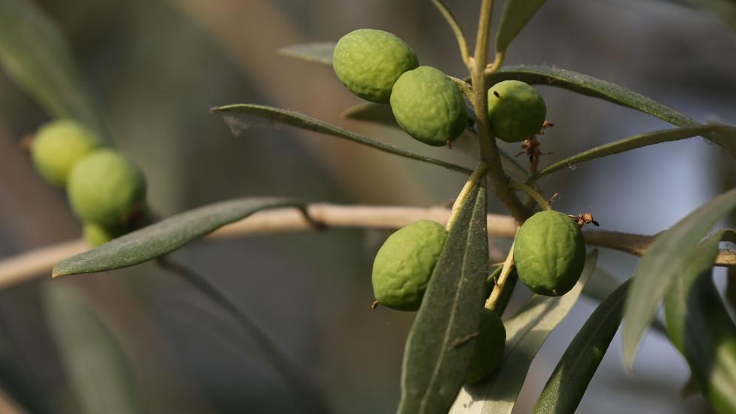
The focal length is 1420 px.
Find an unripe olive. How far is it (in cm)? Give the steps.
Pixel: (407, 263)
Edge pixels: (385, 304), (431, 222)
Apparent size = √((431 - 385)² + (304 - 222)²) = 94 px
Real size ≈ 1.7 cm
Distance = focal length × real size / apparent size = 1420 × 1.7 / 94 = 25.7 cm
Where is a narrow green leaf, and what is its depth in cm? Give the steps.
Pixel: (315, 125)
Edge pixels: (214, 108), (471, 171)
Apparent size = √((471 - 214)² + (171 - 108)²) = 265 px
Real size ≈ 4.9 cm
Distance = focal length × real size / apparent size = 1420 × 4.9 / 265 = 26.3 cm
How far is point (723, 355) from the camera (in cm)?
23.0
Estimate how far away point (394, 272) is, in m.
0.248
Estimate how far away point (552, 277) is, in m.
0.243
